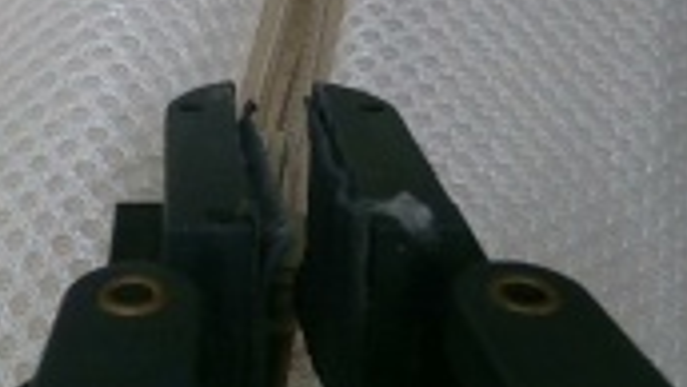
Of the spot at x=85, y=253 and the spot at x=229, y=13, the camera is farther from the spot at x=229, y=13.
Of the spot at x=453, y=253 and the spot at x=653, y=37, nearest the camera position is the spot at x=453, y=253.
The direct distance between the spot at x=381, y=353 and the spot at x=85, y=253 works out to 6 cm.
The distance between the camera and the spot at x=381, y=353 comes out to 8 cm.
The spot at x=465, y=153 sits 14 cm from the camera.
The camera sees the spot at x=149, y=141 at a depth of 13 cm.
